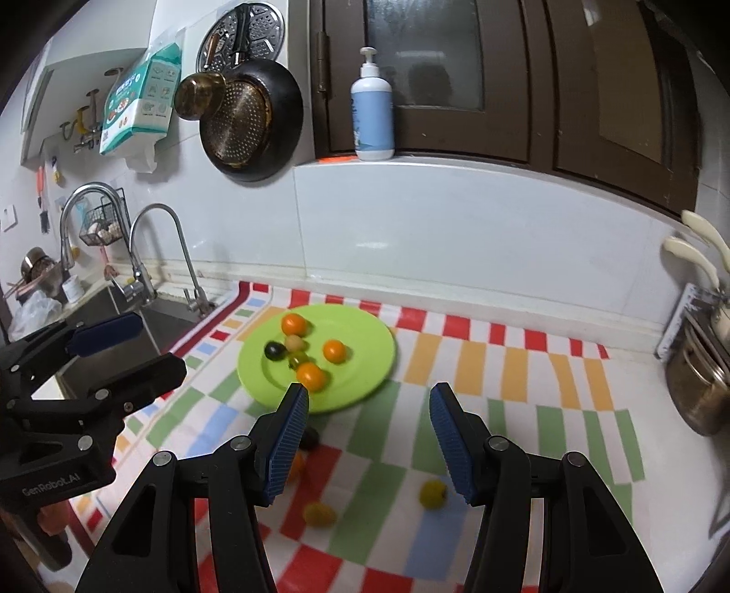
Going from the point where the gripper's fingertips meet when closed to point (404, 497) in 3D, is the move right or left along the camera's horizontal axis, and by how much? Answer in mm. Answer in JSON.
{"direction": "right", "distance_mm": 32}

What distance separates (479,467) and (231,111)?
0.508 m

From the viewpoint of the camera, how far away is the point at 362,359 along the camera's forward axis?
1.227ft

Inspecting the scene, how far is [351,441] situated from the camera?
10.93 inches

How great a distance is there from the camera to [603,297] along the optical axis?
0.343 m

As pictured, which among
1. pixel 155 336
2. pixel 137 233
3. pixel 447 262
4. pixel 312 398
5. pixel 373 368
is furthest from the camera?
pixel 137 233

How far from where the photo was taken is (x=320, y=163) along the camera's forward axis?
0.389 meters

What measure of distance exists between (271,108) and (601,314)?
614 millimetres

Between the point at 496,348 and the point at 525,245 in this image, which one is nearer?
the point at 525,245

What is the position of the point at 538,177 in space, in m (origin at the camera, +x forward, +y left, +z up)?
(0.312, -0.240, 0.195)

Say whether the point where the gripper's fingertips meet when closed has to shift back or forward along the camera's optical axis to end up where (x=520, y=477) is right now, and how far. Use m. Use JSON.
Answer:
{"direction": "back", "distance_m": 0.071}

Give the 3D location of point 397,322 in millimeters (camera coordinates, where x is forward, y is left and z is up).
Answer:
(448, -44, -13)

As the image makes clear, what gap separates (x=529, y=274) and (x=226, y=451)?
43.3 centimetres

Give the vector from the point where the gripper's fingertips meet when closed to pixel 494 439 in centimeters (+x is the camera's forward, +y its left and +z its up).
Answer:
(-5.4, -3.8, -0.3)

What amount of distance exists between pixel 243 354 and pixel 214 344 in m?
0.093

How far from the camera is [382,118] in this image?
330 mm

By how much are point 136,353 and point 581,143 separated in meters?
0.883

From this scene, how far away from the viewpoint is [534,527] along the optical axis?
0.171 m

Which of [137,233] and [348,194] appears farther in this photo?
[137,233]

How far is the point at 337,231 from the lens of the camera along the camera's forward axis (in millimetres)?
441

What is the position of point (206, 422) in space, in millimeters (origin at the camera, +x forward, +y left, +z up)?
(289, 202, -134)

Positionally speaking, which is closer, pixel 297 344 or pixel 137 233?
pixel 297 344

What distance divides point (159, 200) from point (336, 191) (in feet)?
1.657

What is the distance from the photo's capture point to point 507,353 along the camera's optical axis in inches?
14.86

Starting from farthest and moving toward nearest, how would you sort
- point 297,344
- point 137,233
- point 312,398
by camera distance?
point 137,233 → point 297,344 → point 312,398

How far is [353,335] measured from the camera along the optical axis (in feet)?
1.358

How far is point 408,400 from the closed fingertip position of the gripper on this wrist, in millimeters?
208
